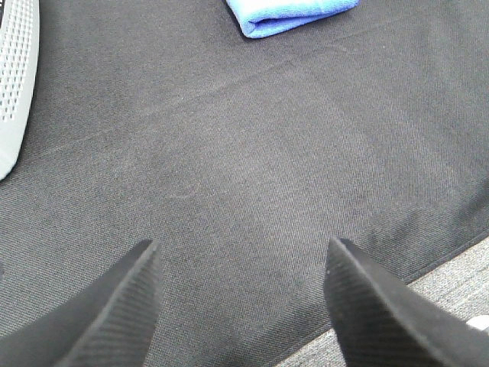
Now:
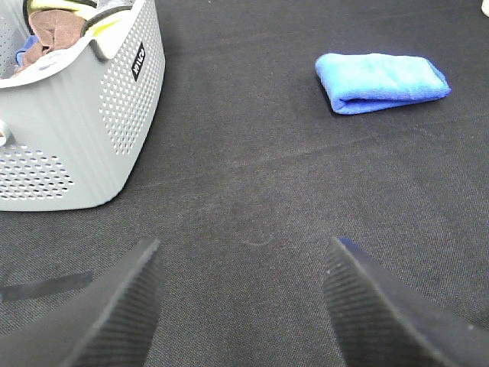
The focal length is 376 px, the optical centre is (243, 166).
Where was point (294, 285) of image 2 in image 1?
[229, 230]
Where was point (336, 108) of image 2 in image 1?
[247, 32]
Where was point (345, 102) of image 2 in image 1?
[256, 24]
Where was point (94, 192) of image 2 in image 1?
out of view
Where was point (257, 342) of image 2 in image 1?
[200, 295]
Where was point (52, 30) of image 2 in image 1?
out of view
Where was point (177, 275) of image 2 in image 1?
[103, 246]
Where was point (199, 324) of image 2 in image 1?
hidden
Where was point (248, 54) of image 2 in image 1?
out of view
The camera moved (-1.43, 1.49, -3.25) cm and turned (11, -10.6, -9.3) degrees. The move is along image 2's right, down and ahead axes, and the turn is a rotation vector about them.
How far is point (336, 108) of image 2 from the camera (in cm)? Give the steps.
Same point in image 1: (247, 32)
Lens distortion: small
Corrected for the turn = (247, 32) rotated by (-11, 10.6, 9.3) degrees = (331, 115)
Parallax in y = 115 − 108 = 7 px, too small to triangulate
Depth by eye ≈ 52.6 cm
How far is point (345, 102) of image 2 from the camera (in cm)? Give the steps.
Same point in image 1: (256, 24)
Lens distortion: small
Corrected for the turn = (256, 24) rotated by (-11, 10.6, 9.3) degrees = (341, 108)
Parallax in y = 108 − 102 = 6 px, too small to triangulate
Depth by eye ≈ 53.0 cm
